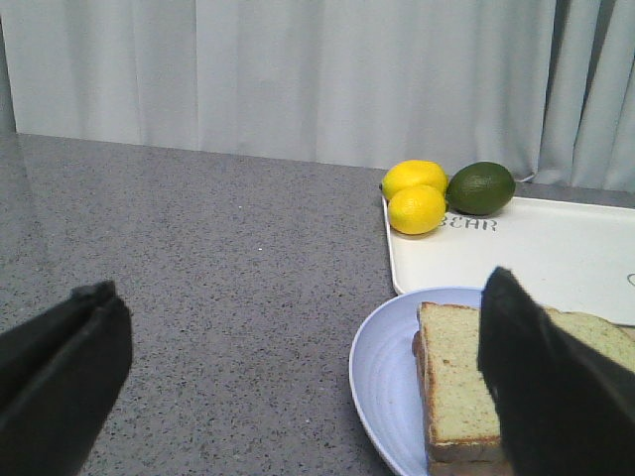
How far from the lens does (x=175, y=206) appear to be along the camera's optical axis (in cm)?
60.0

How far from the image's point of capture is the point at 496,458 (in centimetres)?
28.6

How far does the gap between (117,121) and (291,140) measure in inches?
10.61

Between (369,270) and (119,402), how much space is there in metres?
0.264

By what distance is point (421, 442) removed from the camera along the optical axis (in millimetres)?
317

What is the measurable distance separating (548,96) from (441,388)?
53.8cm

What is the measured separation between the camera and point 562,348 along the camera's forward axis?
0.077 metres

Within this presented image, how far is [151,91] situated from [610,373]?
75.0cm

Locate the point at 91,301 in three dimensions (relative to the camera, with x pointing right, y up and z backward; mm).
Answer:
(-39, -15, -83)

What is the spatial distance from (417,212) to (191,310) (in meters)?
0.270

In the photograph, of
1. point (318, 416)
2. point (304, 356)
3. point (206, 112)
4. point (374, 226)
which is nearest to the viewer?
point (318, 416)

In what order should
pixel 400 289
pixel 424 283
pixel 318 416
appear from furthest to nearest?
pixel 424 283, pixel 400 289, pixel 318 416

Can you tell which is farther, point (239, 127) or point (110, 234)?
point (239, 127)

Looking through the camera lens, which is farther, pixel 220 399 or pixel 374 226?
pixel 374 226

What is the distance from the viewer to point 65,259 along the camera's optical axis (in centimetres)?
48.1

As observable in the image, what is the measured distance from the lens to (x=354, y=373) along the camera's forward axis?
0.336 metres

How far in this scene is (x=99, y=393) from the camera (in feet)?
0.277

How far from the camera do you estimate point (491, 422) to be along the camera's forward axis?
297 mm

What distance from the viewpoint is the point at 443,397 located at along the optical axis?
31.4 cm

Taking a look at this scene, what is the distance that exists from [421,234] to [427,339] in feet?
0.776

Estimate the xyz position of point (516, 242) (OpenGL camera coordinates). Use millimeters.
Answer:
(237, -32, -586)

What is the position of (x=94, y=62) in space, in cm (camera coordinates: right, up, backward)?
(-32.6, 22.3, -71.6)

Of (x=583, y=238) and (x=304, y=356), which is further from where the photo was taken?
(x=583, y=238)
